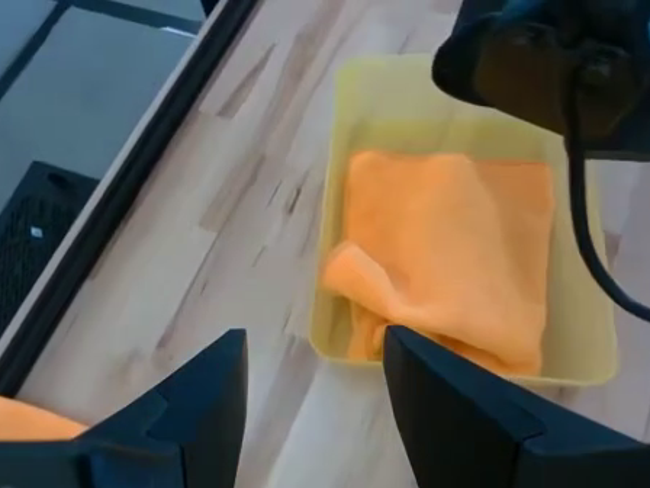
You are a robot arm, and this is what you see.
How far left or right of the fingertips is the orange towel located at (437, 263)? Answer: Roughly 108 mm right.
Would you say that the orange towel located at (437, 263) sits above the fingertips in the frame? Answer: Yes.
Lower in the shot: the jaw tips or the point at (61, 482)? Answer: In the shot, the point at (61, 482) appears lower than the jaw tips.
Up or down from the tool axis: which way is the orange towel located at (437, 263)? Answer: It's down.
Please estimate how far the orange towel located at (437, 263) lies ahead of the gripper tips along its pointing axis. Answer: About 219 mm, forward only.
